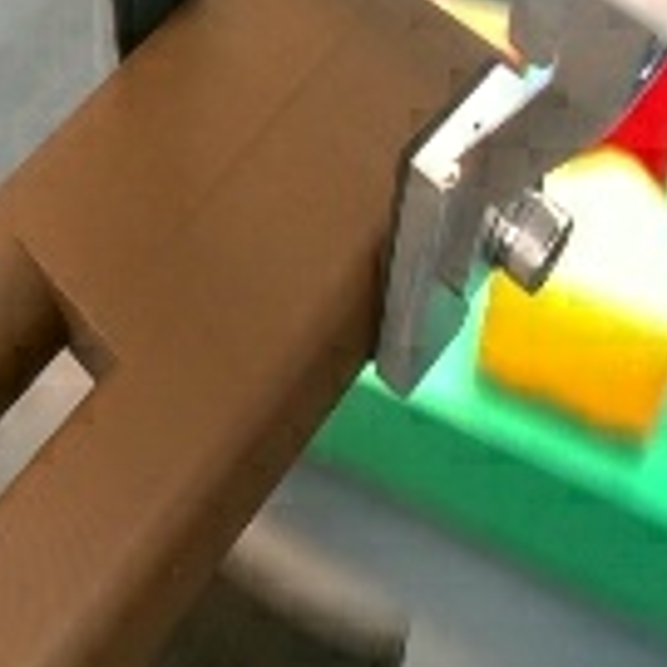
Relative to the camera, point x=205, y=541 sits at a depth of 11 centimetres.
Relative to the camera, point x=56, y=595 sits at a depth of 10 centimetres.
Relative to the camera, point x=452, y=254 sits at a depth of 12 centimetres.
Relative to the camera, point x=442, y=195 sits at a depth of 11 centimetres.
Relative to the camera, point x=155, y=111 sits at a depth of 13 centimetres.
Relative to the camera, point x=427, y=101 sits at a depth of 14 centimetres.
